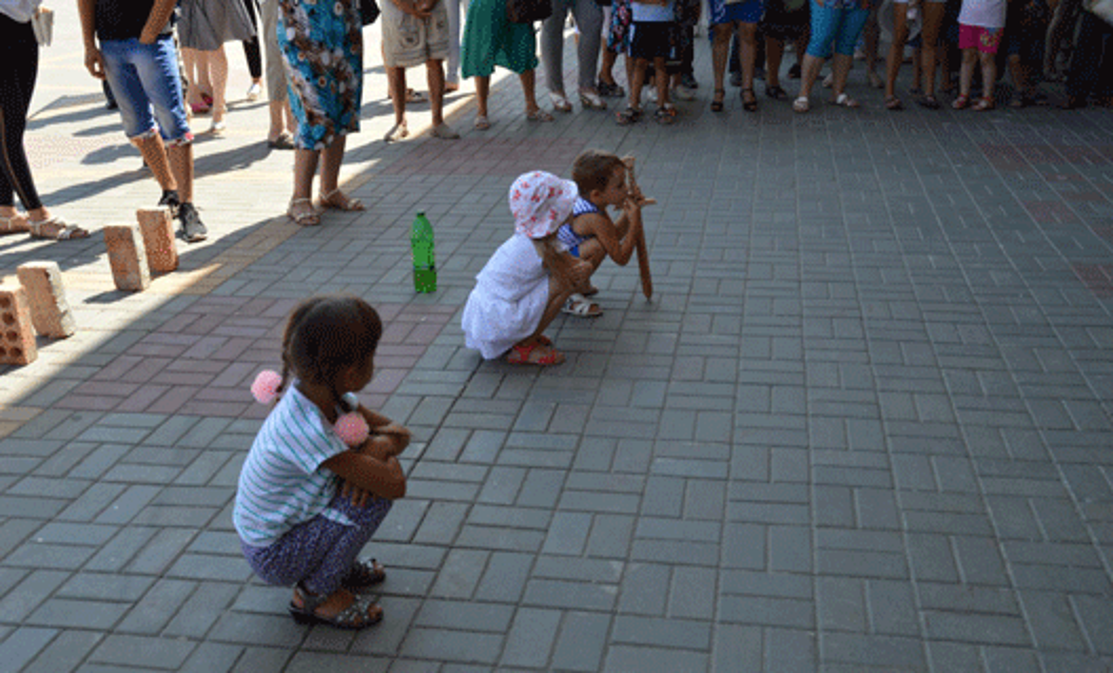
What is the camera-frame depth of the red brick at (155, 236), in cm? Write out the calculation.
Opposite edges: (152, 208), (169, 272)
Physical span across the view ≈ 38.8 cm
Apparent span = sqrt((169 - 152)^2 + (272 - 208)^2) = 66 px
Focal length ≈ 1030 px
Distance = focal length * physical span / apparent span = 1030 * 38.8 / 66 = 605.5 cm
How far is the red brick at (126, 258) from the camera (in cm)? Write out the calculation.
Opposite edges: (119, 224), (134, 292)
Physical span across the view ≈ 38.1 cm
Apparent span = sqrt((134 - 119)^2 + (292 - 224)^2) = 70 px
Distance = focal length * physical span / apparent span = 1030 * 38.1 / 70 = 560.6 cm
